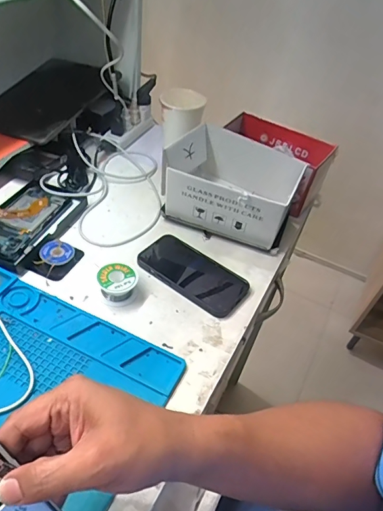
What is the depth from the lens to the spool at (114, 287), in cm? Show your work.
Opposite edges: (117, 262), (117, 306)
Real size across the line of sight ≈ 5.6 cm
Apparent size = 306 − 262 = 44 px
Focal length ≈ 410 px
Distance = focal length × real size ÷ apparent size = 410 × 5.6 ÷ 44 = 52.2 cm
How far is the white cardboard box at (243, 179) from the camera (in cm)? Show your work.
Opposite edges: (162, 157), (290, 206)
Real size across the line of sight ≈ 21.0 cm
Apparent size = √((290 − 162)² + (206 − 157)²) = 137 px
Distance = focal length × real size ÷ apparent size = 410 × 21.0 ÷ 137 = 62.8 cm
